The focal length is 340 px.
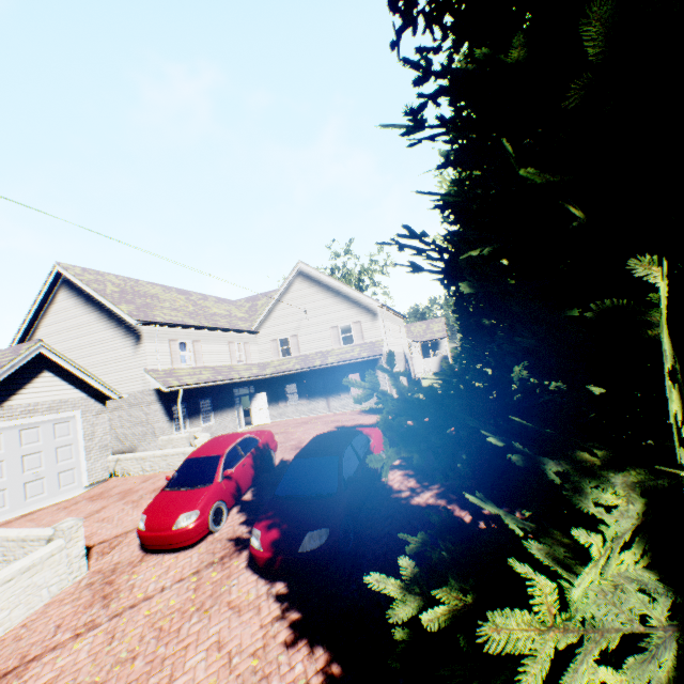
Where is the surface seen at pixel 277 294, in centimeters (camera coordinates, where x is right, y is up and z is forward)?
(-488, 359, 2583)

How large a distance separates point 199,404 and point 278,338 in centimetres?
812

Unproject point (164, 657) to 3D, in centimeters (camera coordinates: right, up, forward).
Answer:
(-280, -497, 539)

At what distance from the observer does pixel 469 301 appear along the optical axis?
1356 centimetres

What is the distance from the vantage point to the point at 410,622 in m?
5.06

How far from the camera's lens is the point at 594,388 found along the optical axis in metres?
6.10

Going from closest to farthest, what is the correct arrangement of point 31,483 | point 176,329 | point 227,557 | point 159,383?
point 227,557 → point 31,483 → point 159,383 → point 176,329

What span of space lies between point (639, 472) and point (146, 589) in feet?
29.3

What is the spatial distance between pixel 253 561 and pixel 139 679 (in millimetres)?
2180

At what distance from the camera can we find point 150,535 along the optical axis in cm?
810

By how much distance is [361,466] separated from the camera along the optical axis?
8289 millimetres

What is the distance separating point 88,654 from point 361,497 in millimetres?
5441

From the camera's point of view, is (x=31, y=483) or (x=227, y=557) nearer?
(x=227, y=557)

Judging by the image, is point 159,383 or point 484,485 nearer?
point 484,485

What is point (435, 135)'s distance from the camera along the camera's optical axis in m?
2.89

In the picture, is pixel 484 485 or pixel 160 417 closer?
pixel 484 485

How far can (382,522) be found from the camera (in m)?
7.61

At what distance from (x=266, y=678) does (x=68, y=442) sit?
13.0 metres

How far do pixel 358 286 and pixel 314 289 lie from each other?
1232 inches

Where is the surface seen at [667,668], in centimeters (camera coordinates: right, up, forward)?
(139, -140, 146)

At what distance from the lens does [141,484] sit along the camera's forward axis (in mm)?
12727

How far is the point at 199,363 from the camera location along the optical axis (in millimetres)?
20422

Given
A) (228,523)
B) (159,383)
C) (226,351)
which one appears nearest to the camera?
(228,523)
